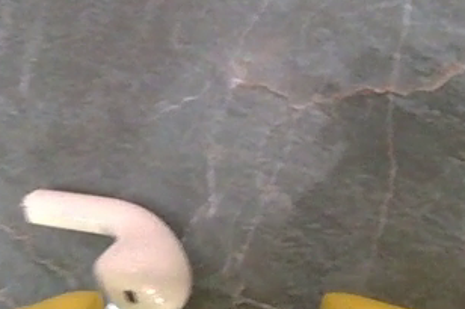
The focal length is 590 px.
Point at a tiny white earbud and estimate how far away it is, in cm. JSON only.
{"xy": [144, 275], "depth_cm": 9.4}
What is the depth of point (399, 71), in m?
0.09
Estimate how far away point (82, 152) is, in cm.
10.7
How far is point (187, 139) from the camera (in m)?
0.10
